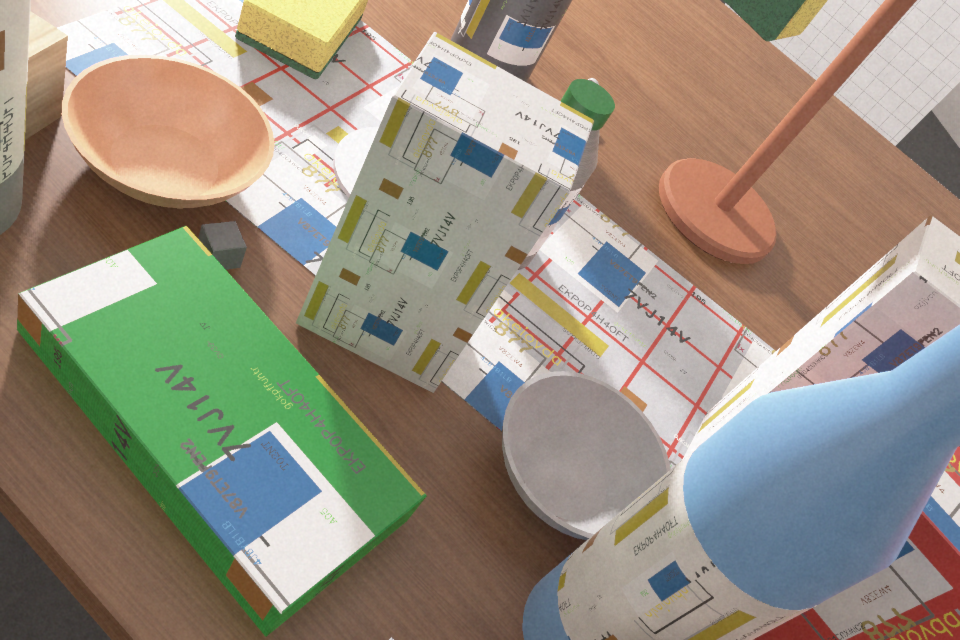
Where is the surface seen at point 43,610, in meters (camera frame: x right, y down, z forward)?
(-0.569, 0.379, 1.177)

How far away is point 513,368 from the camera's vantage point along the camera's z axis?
565 millimetres

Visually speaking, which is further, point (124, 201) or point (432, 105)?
point (124, 201)

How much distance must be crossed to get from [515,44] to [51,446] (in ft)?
1.464

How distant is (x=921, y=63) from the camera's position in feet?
7.710

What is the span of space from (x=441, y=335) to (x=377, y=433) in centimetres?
6.5

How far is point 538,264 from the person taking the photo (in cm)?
63.1

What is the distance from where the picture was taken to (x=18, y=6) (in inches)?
15.03

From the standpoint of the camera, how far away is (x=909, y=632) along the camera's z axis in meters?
0.399

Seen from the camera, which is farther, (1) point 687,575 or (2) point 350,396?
(2) point 350,396

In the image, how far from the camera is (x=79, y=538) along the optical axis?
403mm

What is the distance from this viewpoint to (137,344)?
43.5 cm

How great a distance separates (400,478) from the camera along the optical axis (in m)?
0.449

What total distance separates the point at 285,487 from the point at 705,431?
0.916 ft

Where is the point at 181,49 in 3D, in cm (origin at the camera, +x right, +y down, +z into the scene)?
(-20.3, -18.4, 61.5)

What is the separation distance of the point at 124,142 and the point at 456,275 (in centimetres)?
23.4

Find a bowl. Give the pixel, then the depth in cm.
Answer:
[167,130], 56.1 cm

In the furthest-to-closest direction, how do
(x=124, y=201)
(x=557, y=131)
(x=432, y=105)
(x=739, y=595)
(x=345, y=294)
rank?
1. (x=124, y=201)
2. (x=345, y=294)
3. (x=557, y=131)
4. (x=432, y=105)
5. (x=739, y=595)
